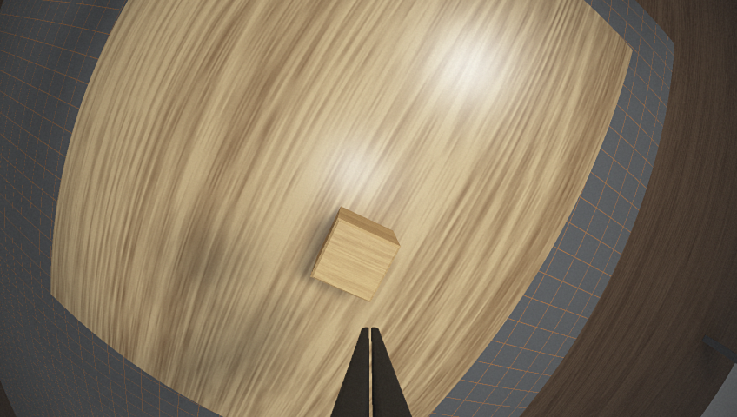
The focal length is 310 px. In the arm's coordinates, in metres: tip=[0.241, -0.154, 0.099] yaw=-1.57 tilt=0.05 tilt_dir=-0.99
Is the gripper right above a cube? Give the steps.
Cube: at (355, 254)
Spot straight below the gripper: (364, 268)
Gap right in the image ≈ -0.005 m
Gap up in the image ≈ 0.009 m
Image right, in the arm's axes = (cos(yaw), sin(yaw)) = (cos(-1.57), sin(-1.57)) = (0.001, -1.000)
Image up, in the arm's axes = (-sin(yaw), cos(yaw)) = (1.000, 0.001)
Move = gap right × image right + gap up × image up = -0.005 × (0.001, -1.000) + 0.009 × (1.000, 0.001) = (0.009, 0.005) m
Goal = tip + move = (0.241, -0.154) + (0.009, 0.005) = (0.250, -0.149) m
Length of the move = √(0.009² + 0.005²) = 0.010 m
Lined up (within 0.02 m)? 0.010 < 0.02, so yes
